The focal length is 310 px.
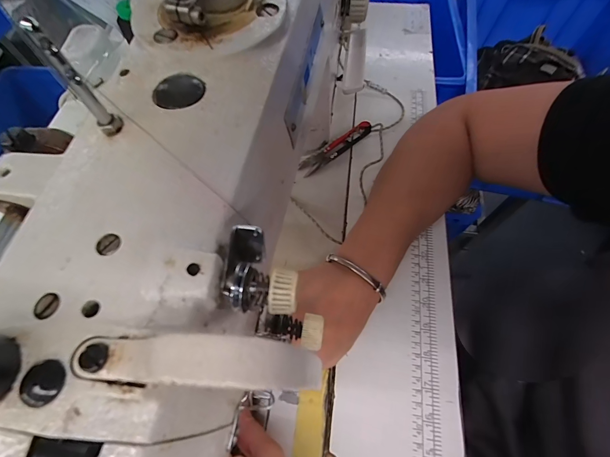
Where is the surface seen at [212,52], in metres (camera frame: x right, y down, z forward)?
(-0.042, -0.080, 0.140)

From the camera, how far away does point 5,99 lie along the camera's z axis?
0.989 m

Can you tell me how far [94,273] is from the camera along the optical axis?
0.308 ft

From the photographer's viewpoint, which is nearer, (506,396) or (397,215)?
(397,215)

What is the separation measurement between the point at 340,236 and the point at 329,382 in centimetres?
14.8

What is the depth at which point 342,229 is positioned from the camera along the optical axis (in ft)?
1.138

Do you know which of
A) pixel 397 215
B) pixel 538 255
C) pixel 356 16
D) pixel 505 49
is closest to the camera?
pixel 397 215

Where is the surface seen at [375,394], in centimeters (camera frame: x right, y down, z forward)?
(6.2, 14.8, 27.3)

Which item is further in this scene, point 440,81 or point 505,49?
point 505,49

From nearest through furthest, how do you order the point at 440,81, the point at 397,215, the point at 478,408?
the point at 397,215, the point at 478,408, the point at 440,81

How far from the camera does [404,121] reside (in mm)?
409

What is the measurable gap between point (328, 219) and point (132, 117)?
0.810ft

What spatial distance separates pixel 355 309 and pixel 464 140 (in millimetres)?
208

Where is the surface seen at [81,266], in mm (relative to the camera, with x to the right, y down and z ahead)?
(-70, 12, 95)

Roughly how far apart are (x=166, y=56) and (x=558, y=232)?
3.490 feet

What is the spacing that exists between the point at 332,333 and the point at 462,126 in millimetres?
246

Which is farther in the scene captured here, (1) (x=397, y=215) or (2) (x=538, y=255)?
(2) (x=538, y=255)

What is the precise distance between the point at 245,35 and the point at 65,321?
136 mm

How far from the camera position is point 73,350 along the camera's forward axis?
84 millimetres

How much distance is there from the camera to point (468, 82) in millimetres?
555

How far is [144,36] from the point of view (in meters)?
0.146

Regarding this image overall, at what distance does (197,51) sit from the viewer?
5.51 inches

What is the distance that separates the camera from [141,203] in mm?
104
